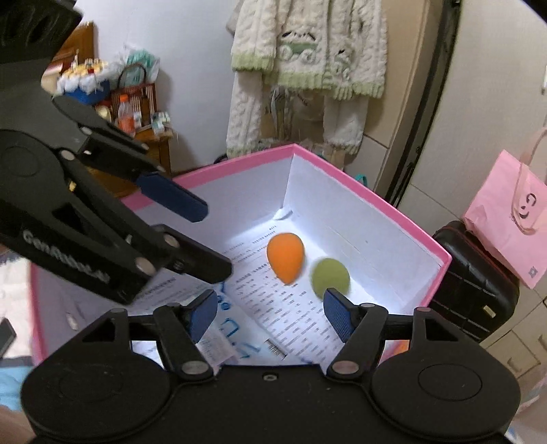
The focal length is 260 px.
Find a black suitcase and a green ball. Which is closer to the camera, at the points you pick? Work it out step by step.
Black suitcase: pixel (477, 293), depth ~ 50.8 cm
Green ball: pixel (329, 273), depth ~ 25.8 cm
Comparison: 25.8 < 50.8
Closer: green ball
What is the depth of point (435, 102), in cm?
61.8
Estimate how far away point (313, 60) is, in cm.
63.5
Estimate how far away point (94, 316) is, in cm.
19.9
